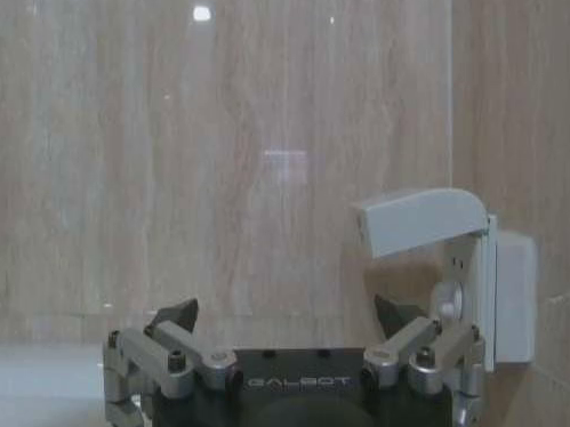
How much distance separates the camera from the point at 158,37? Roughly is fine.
17 in from the camera.
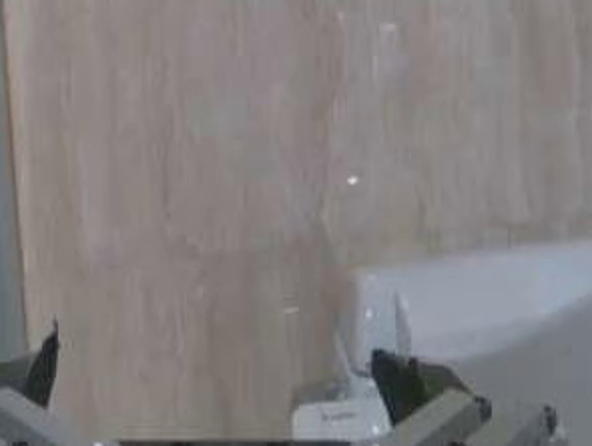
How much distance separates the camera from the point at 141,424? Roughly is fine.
27 in from the camera.
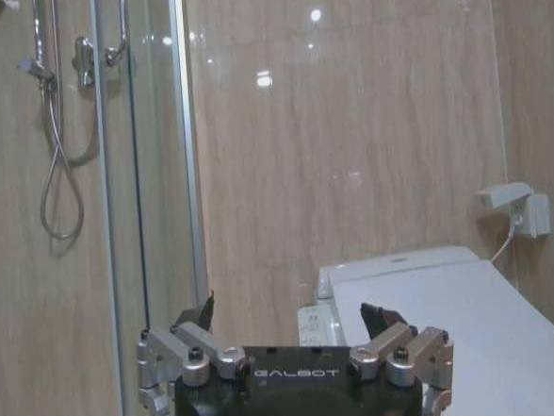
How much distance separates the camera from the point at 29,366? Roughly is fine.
38 in from the camera.
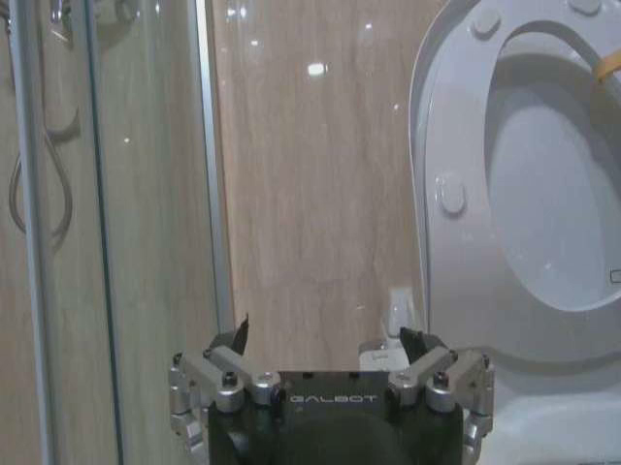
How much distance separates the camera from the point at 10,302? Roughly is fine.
32 in from the camera.
